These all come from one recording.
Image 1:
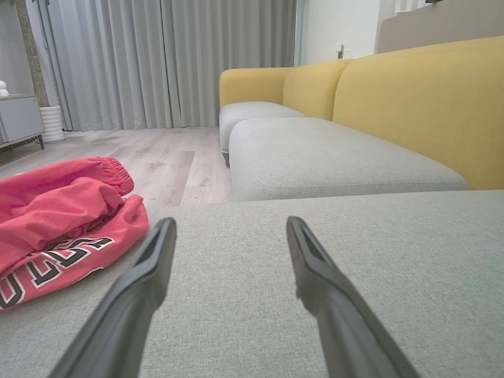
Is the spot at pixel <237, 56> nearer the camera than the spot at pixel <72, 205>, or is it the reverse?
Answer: spot at pixel <72, 205>
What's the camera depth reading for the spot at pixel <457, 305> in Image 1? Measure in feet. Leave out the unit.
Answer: 0.8
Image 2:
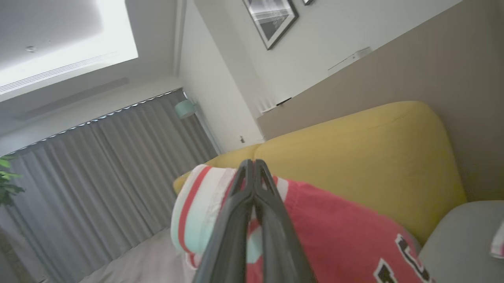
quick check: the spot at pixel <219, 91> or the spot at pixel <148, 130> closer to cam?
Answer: spot at pixel <219, 91>
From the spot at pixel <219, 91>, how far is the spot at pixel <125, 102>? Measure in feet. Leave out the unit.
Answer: 6.3
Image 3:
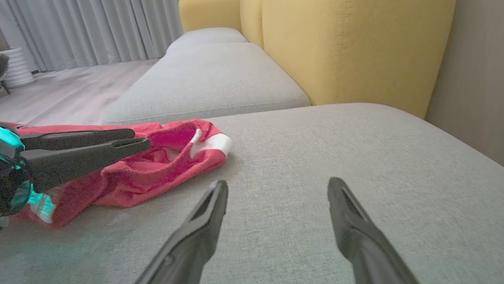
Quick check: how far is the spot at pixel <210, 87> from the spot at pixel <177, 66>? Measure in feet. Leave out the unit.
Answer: 1.0
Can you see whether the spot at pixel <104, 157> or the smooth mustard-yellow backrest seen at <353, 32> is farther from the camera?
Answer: smooth mustard-yellow backrest seen at <353, 32>
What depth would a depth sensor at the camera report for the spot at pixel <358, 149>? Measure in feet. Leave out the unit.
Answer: 1.0
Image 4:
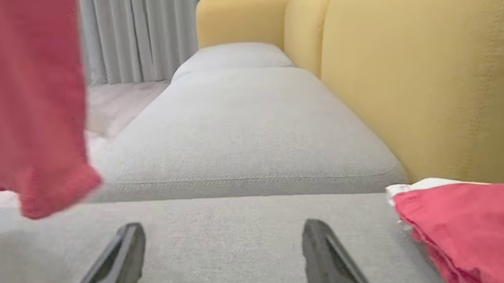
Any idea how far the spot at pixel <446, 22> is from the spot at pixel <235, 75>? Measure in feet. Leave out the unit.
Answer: 2.7
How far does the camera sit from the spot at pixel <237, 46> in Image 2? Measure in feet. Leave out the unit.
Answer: 6.2
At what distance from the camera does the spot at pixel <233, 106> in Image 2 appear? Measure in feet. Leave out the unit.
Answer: 6.9
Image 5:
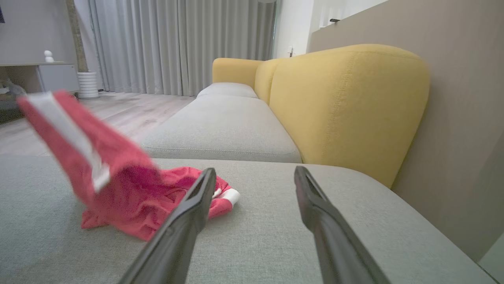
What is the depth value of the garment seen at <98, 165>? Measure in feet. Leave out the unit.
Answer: 0.7
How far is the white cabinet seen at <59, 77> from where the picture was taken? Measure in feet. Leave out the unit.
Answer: 7.0
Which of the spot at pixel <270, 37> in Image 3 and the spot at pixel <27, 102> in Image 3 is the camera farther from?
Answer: spot at pixel <27, 102> in Image 3
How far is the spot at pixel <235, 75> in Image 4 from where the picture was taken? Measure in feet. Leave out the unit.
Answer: 4.5
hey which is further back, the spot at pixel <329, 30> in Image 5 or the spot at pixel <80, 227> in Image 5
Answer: spot at pixel <329, 30> in Image 5
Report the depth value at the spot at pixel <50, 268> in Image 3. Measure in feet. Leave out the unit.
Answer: 0.7
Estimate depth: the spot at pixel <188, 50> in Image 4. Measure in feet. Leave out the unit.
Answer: 12.1
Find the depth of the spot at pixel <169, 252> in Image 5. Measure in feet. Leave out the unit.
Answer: 0.2
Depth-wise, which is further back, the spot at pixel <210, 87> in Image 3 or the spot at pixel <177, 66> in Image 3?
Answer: spot at pixel <177, 66> in Image 3
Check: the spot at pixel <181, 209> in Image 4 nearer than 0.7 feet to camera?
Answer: No
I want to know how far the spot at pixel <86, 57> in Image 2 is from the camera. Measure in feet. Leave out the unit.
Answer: 7.0
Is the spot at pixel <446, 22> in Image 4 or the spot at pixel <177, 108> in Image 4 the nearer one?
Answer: spot at pixel <446, 22> in Image 4
